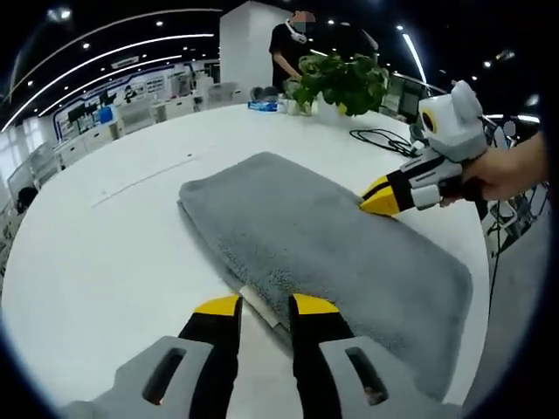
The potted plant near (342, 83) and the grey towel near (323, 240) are 56 centimeters apart.
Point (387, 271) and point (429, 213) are 20 centimeters apart.
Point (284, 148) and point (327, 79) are 34 centimeters apart.
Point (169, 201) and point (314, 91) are 56 centimeters apart.
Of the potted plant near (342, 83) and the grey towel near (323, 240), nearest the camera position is the grey towel.
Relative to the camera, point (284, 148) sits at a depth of 38 centimeters.
